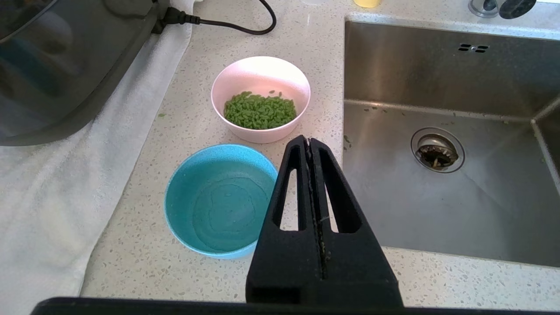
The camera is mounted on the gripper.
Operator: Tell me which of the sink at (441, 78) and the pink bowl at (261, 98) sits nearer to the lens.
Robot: The pink bowl.
